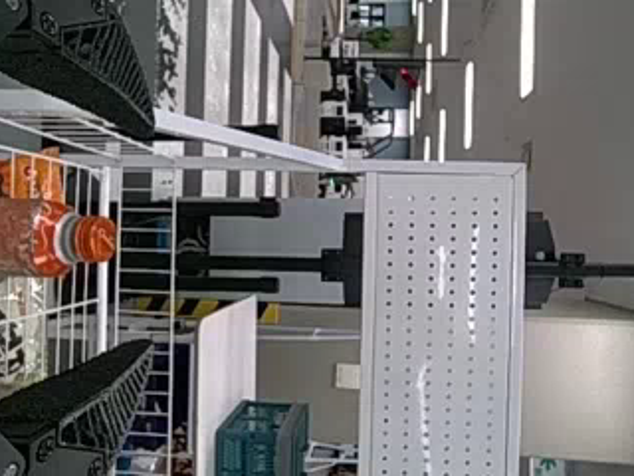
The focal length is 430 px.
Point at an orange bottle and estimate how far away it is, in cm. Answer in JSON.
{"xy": [28, 237], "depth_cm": 32.5}
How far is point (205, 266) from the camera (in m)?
1.516
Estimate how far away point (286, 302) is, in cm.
226.7
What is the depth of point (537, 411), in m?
2.048
